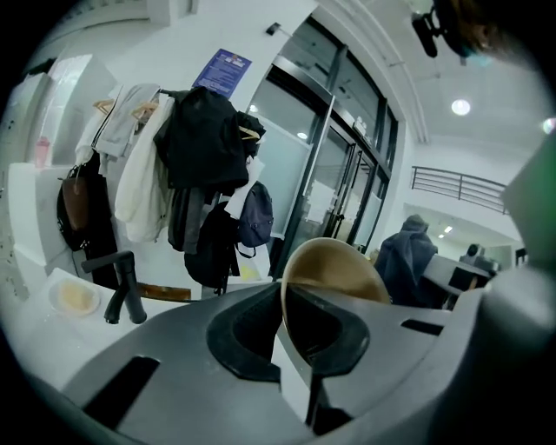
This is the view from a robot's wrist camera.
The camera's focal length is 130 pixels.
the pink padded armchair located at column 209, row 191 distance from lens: Not found.
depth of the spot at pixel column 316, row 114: 150 cm.
